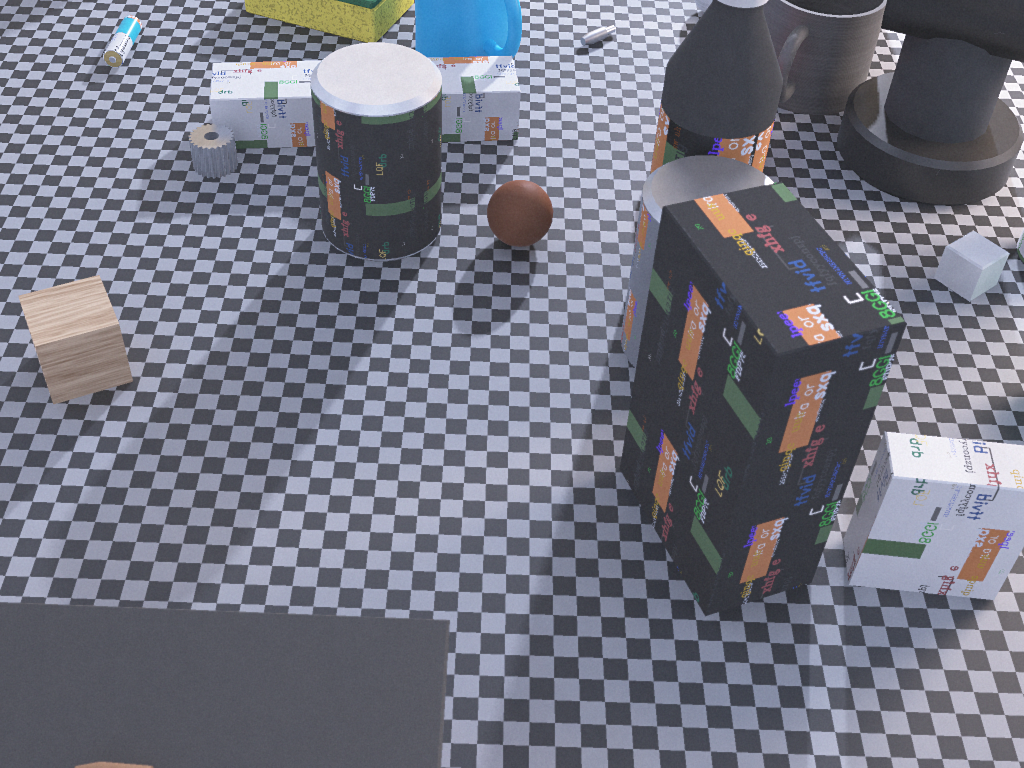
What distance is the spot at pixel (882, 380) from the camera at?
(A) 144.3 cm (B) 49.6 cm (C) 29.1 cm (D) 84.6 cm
(B) 49.6 cm
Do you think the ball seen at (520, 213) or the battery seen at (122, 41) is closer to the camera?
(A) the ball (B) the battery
(A) the ball
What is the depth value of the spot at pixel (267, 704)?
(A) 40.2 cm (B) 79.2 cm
(A) 40.2 cm
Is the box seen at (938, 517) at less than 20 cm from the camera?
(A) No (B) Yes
(A) No
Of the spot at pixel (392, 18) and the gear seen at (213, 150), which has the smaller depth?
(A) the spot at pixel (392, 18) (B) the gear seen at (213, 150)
(B) the gear seen at (213, 150)
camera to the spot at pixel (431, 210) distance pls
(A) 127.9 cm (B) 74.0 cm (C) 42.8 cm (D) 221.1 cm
(B) 74.0 cm
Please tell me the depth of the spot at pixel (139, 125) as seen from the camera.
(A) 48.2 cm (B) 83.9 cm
(B) 83.9 cm
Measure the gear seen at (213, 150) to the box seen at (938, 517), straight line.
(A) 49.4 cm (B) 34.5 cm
(A) 49.4 cm
